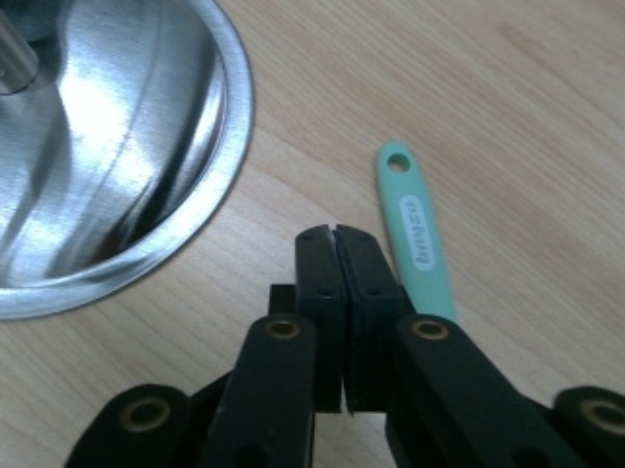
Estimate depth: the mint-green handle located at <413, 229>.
Maybe 5.2in.
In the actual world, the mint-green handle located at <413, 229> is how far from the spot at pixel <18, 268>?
Around 4.7in.
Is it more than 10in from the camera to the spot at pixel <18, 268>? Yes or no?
No.
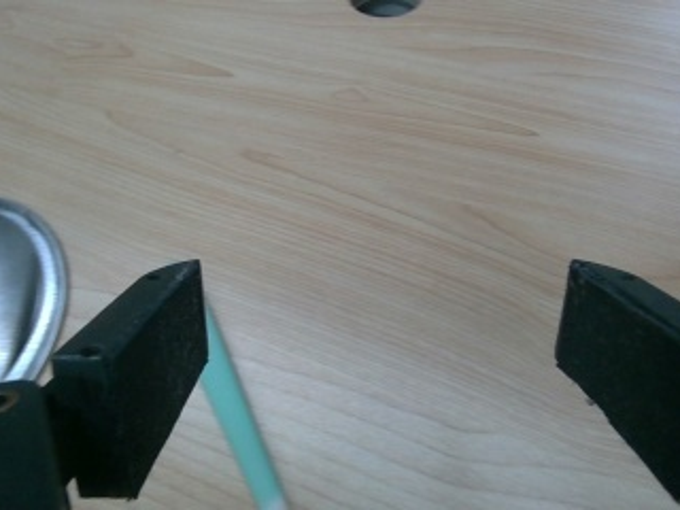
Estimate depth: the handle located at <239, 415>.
Maybe 6.8in.
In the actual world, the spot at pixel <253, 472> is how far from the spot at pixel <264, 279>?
Around 3.0in.
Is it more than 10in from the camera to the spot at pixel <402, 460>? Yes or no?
No.
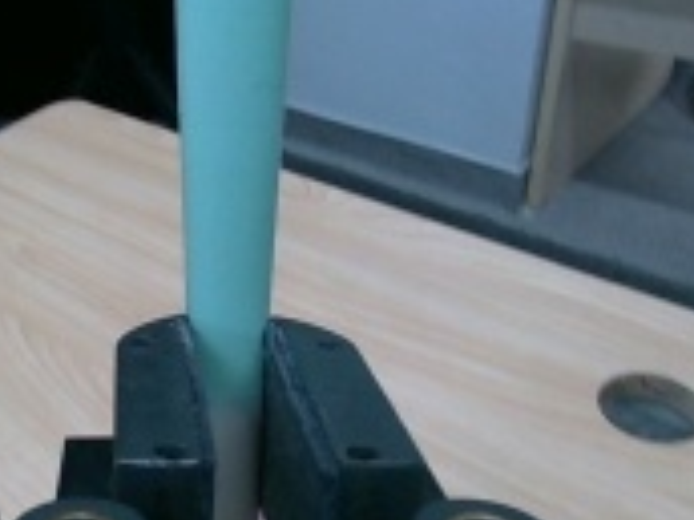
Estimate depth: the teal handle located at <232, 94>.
Maybe 3.2in.
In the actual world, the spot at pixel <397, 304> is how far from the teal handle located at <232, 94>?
Around 17.8in.
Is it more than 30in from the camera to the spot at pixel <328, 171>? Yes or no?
Yes.
